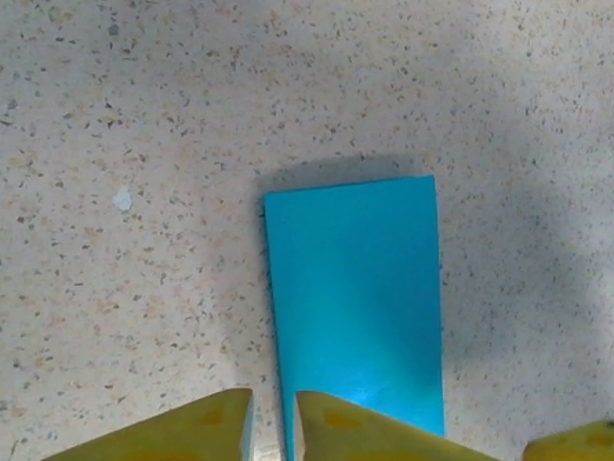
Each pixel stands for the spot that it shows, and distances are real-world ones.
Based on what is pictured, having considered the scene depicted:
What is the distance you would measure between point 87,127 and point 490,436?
0.912ft

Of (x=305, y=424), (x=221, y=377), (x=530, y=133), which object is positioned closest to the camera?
(x=305, y=424)

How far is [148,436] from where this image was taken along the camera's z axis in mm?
72

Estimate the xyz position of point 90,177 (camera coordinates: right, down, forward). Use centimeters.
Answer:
(-8.8, -2.2, 21.1)

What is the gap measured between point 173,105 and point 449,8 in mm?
177

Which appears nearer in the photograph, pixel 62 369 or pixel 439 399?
pixel 62 369

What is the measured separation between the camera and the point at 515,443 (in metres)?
0.334

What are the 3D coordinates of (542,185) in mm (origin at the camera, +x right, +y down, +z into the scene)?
(148, -29, 349)

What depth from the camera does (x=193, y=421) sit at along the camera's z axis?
0.078 m

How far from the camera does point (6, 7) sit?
19.6 cm

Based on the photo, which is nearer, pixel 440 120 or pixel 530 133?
pixel 440 120

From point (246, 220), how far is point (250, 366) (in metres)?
0.067

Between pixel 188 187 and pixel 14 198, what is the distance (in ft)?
0.229

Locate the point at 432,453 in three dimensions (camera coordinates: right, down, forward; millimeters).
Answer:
(16, 29, 71)

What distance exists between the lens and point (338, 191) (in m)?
0.266

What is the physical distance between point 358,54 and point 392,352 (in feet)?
0.512

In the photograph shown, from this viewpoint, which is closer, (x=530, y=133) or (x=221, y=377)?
(x=221, y=377)

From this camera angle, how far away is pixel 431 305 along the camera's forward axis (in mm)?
298

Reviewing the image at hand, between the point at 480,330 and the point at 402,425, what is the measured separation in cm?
25.9

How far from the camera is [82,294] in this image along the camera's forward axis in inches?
8.23

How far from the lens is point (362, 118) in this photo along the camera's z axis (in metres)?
0.279

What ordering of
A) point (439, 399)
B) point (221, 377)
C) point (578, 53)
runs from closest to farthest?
point (221, 377)
point (439, 399)
point (578, 53)

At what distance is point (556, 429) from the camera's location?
0.353 m
